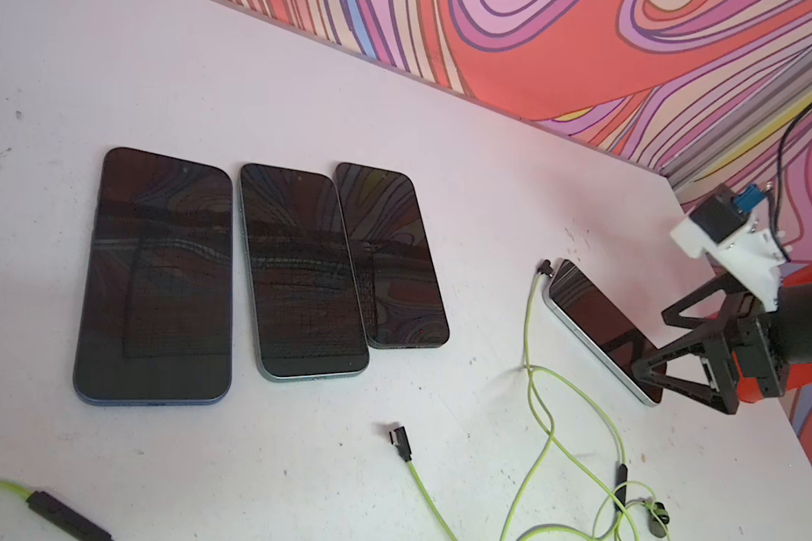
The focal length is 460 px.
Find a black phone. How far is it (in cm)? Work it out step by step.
Pixel: (301, 278)
Endpoints: (250, 275), (350, 263)
Apparent size = √((350 − 250)² + (275 − 263)²) = 101 px
True size ≈ 6.9 cm
Depth = focal length × true size ÷ apparent size = 460 × 6.9 ÷ 101 = 31.4 cm
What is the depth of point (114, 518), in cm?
20.7
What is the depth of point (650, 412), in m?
0.436
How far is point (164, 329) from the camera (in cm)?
24.7
